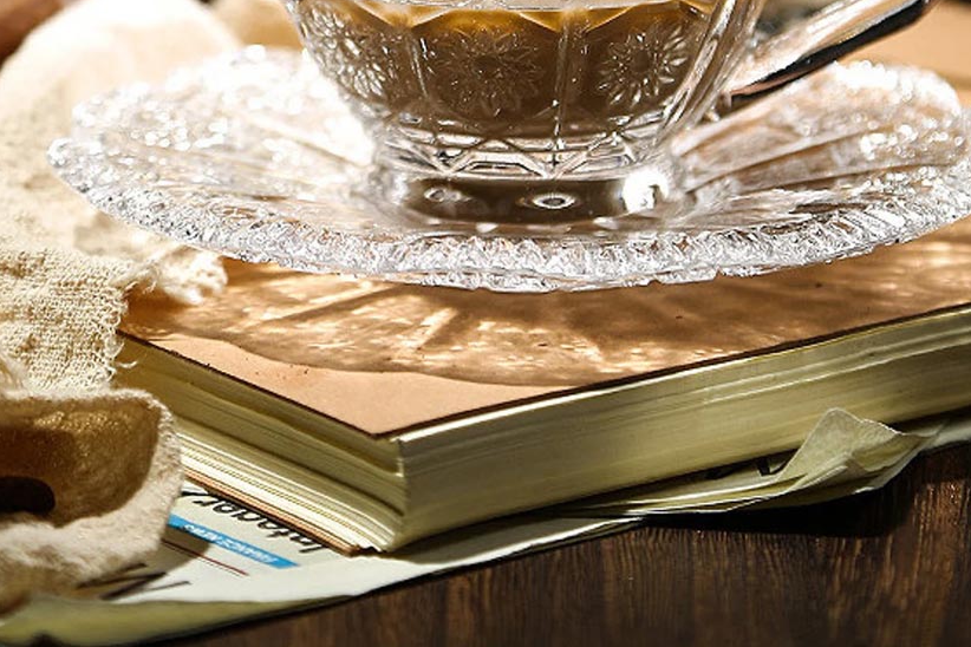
In this image, the glass saucer at pixel (740, 178) is behind the coffee bean at pixel (12, 497) by roughly 6.2 centimetres.
The spot at pixel (493, 266) is at a depth of 39.3 centimetres.
The depth of the cup base at pixel (529, 196) is 42.5 centimetres.
The spot at pixel (594, 361) appears at a camera distance of 38.9 centimetres.
The spot at pixel (810, 440) appears at a camera distance of 38.3 centimetres.
From the coffee bean at pixel (12, 497) to the cup base at pixel (529, 196) it is 8.9 centimetres.
Relative to the camera, the spot at pixel (535, 125) sits at a depth of 41.9 centimetres.
distance from the spot at pixel (594, 361) to the glass saucer at pixel (740, 178) is roughly 5.9 centimetres
